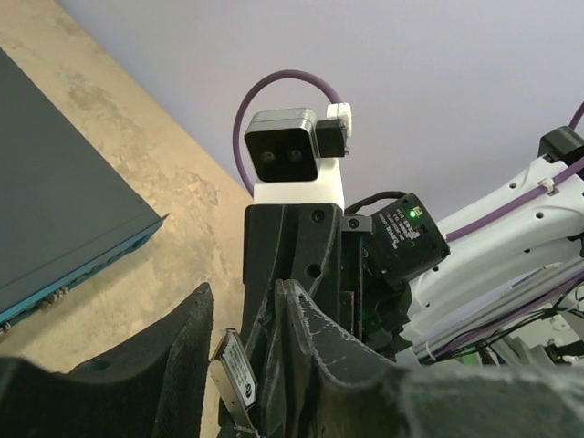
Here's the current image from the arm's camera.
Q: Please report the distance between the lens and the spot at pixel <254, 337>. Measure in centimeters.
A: Estimated at 18.0 centimeters.
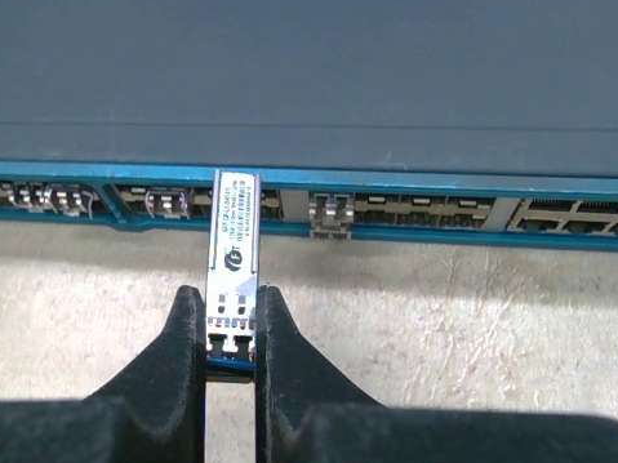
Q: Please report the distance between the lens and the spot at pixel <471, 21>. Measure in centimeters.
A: Estimated at 19.7 centimeters.
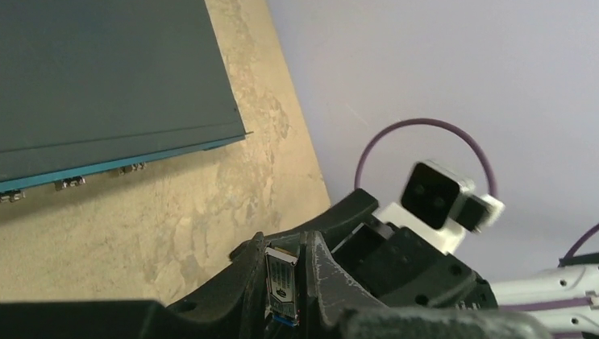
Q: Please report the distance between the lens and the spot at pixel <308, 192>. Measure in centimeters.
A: Estimated at 63.2 centimeters.
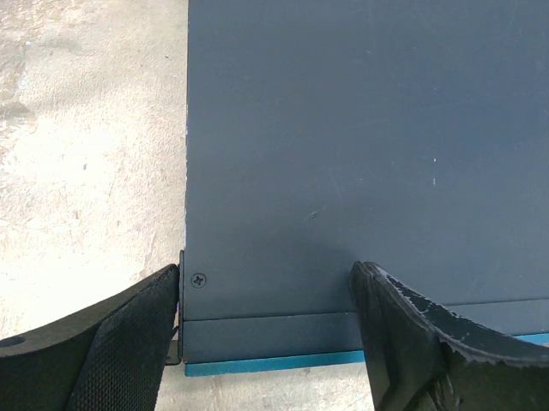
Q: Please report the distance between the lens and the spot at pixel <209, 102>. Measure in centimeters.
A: Estimated at 15.4 centimeters.
